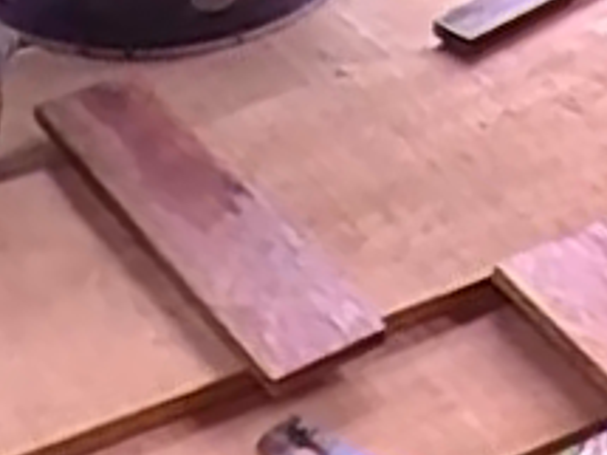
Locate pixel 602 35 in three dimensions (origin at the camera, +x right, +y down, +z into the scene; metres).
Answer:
(0.173, -0.111, 0.966)

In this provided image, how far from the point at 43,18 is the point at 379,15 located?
0.662 ft

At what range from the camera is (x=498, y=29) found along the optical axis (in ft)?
3.16

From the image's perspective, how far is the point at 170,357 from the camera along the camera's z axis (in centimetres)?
79.0

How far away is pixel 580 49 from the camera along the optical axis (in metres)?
0.96

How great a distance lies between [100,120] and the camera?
2.957ft

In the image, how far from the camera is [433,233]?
0.85 meters

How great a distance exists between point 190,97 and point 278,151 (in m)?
0.08

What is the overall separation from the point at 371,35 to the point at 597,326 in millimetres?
287

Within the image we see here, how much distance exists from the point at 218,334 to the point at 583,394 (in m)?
0.17

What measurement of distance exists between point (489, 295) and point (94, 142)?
22.7 centimetres

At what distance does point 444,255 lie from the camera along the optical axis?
840mm

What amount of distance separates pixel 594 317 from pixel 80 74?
34.0cm

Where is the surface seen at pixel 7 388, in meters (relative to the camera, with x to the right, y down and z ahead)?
(-0.136, 0.074, 0.773)

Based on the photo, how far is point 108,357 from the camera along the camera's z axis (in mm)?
791

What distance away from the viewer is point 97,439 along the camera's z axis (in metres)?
0.76

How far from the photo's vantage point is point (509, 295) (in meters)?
0.82

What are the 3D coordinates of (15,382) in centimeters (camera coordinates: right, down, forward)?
(-13.3, 7.1, 77.6)
